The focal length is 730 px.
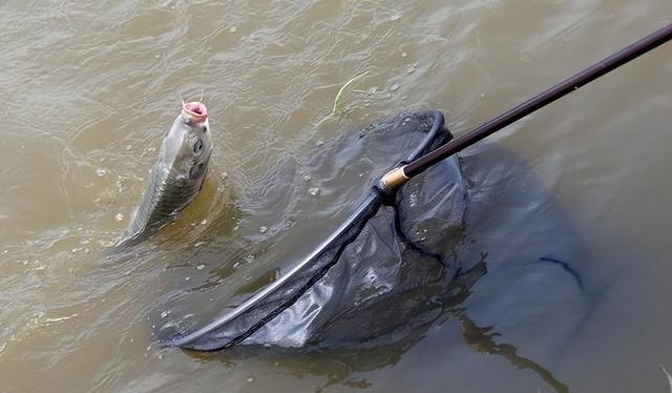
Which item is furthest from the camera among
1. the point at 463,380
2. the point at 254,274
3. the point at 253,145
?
the point at 253,145

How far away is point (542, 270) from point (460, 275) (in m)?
0.38

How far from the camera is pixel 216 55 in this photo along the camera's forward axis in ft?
17.7

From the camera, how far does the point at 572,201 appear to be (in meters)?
3.72

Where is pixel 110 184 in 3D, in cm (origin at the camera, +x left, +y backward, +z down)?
(144, -469, -8)

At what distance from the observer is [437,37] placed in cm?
507

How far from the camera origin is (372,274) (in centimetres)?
322

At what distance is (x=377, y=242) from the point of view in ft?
10.6

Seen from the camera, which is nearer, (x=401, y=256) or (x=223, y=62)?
(x=401, y=256)

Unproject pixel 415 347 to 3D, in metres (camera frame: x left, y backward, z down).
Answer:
(-0.35, -3.28, 0.67)

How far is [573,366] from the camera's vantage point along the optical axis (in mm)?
3092

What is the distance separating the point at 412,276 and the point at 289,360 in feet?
2.20

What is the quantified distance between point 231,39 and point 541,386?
3506 mm

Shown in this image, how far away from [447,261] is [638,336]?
878 millimetres

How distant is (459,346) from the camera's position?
3252mm

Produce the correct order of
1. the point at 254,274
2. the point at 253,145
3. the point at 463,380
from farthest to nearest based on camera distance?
the point at 253,145 > the point at 254,274 > the point at 463,380

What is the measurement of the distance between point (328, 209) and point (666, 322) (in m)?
1.75

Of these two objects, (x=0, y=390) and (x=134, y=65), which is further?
(x=134, y=65)

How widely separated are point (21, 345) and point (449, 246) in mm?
2257

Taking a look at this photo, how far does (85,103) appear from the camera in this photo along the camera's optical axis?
521cm

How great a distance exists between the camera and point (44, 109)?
5.25 metres

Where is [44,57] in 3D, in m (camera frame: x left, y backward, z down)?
(2.22, -5.58, -1.06)

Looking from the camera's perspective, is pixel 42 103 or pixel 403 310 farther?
pixel 42 103
